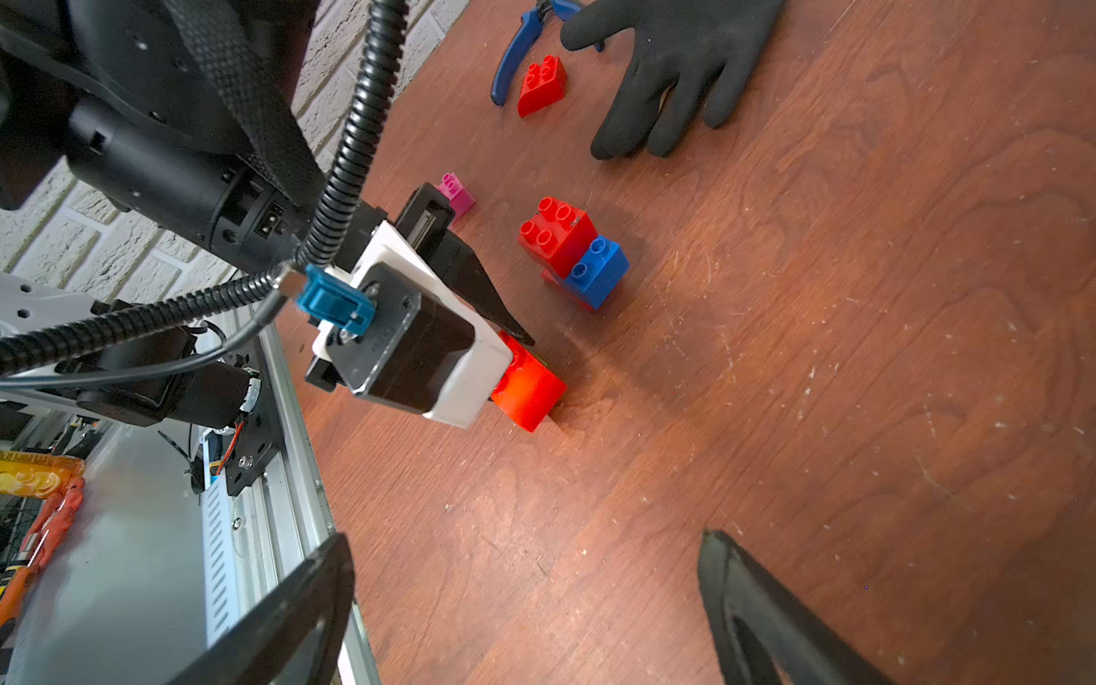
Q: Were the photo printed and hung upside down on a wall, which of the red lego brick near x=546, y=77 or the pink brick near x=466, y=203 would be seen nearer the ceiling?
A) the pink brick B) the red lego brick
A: A
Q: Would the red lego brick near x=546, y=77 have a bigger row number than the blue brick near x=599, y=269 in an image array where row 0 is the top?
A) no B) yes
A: A
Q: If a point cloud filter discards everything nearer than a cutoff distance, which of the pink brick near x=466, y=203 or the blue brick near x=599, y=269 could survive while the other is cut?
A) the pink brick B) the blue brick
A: A
